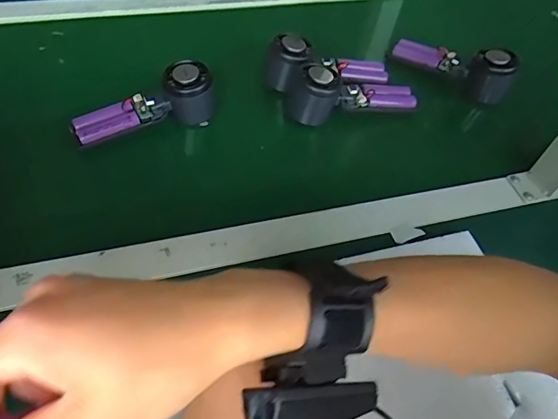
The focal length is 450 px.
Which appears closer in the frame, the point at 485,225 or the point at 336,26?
the point at 485,225

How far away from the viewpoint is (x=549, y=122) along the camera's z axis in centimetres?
80.8

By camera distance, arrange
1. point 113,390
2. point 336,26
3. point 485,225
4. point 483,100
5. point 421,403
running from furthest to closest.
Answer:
point 336,26 > point 483,100 > point 485,225 > point 421,403 > point 113,390

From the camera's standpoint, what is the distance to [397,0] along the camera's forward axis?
0.782m

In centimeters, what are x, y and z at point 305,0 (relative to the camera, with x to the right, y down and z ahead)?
(4.3, -33.6, 72.5)

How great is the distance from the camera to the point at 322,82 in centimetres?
51.3

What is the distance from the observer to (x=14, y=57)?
1.975 feet

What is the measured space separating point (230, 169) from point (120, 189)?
0.512 ft

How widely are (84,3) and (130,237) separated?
34.1 centimetres

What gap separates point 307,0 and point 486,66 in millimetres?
303

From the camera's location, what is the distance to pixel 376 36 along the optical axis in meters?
0.818

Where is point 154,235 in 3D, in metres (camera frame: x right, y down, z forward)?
(-0.178, 0.038, 0.641)

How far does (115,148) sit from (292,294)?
0.478m

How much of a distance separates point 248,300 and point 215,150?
1.482 feet

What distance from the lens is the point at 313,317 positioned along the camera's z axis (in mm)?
208

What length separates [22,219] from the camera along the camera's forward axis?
59.9 centimetres

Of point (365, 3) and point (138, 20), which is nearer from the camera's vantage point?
point (138, 20)

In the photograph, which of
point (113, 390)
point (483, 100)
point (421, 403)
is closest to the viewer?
point (113, 390)

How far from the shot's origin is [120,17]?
0.639 m

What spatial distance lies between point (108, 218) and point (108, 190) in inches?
1.58

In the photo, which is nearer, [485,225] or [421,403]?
[421,403]

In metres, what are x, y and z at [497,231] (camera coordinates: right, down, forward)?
(0.232, 0.023, 0.485)

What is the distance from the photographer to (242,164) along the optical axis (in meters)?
0.635
